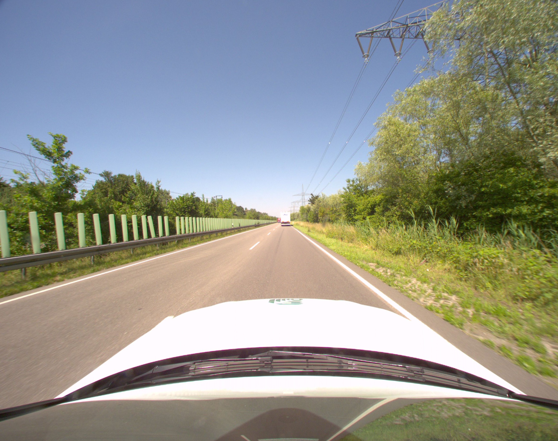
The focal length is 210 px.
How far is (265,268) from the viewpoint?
6.64 m

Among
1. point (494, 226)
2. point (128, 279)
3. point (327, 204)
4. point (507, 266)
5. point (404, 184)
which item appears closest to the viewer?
point (507, 266)

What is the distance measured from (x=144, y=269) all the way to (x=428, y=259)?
9254 millimetres

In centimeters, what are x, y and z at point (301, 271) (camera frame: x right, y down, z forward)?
(56, 152, 618)

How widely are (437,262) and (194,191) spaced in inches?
824

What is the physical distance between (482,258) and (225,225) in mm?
23395

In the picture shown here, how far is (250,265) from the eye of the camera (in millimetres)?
7131

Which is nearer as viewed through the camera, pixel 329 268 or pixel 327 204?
pixel 329 268

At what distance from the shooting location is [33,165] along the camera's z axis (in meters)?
8.83

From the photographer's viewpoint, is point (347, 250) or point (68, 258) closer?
point (68, 258)

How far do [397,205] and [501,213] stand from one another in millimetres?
5810

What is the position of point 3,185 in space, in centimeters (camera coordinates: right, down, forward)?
(-3797, -447, 2834)

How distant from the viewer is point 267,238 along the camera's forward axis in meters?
17.8

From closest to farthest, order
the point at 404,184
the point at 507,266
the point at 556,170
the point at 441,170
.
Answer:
the point at 507,266, the point at 556,170, the point at 441,170, the point at 404,184

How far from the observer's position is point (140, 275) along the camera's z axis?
20.3ft

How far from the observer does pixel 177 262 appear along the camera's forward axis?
8.10 metres

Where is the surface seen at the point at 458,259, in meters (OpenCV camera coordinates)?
(4.86, 1.10, 5.79)

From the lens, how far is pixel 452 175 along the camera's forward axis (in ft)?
29.5

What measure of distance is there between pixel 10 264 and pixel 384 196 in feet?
57.0

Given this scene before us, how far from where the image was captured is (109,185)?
11.7 meters

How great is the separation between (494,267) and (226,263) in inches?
288

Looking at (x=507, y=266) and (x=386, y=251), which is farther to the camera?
(x=386, y=251)

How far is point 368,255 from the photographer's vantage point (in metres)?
8.40
